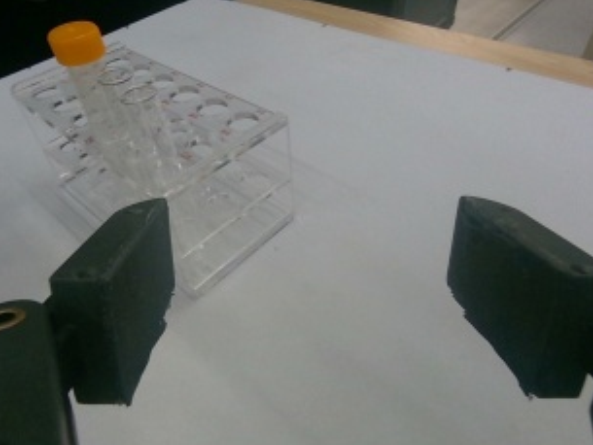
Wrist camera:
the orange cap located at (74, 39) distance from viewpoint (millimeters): 172
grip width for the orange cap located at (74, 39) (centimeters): 2.0
